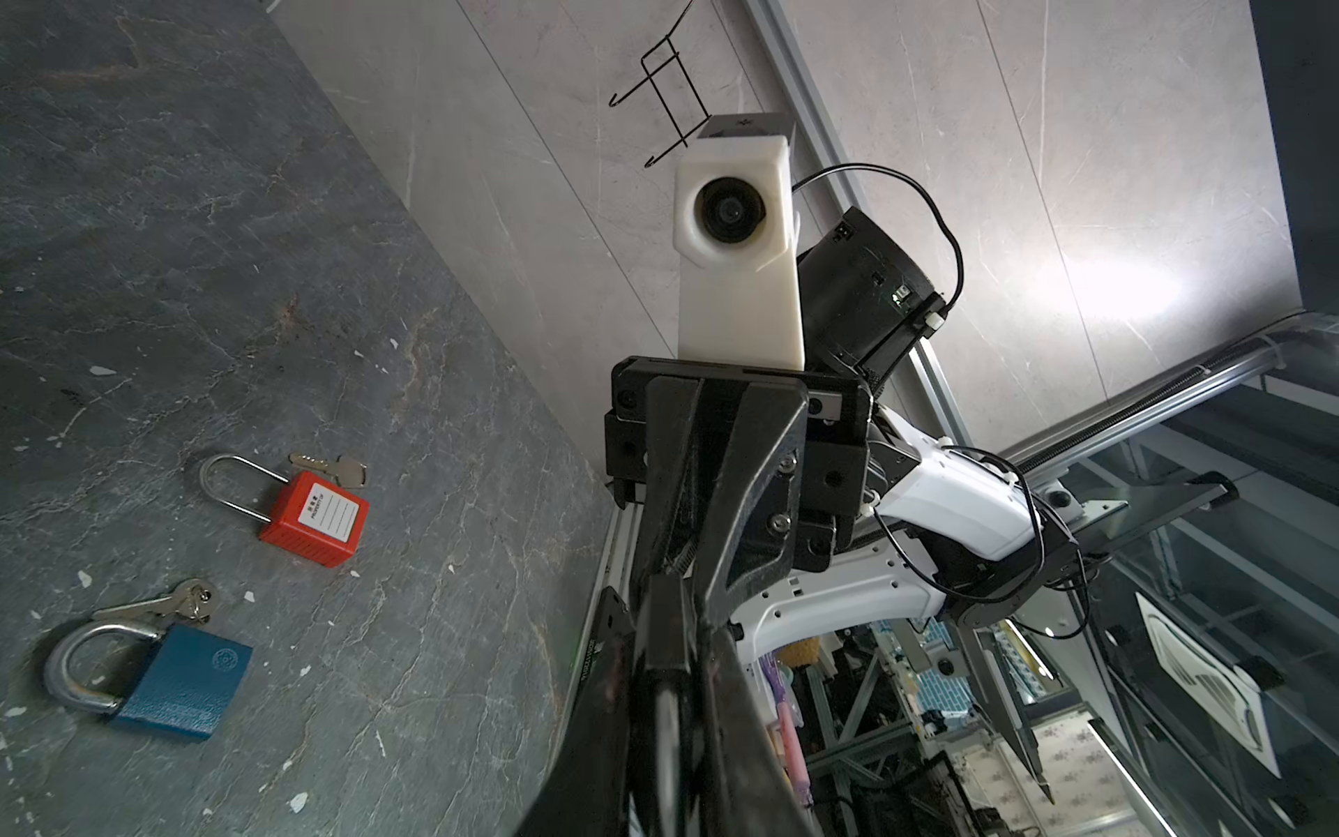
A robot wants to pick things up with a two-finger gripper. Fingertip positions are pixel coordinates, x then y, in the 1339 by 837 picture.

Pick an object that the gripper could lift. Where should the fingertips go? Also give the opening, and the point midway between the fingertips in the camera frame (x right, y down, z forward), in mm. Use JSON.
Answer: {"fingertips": [[279, 589], [347, 476]], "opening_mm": 85, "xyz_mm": [-220, 76, 293]}

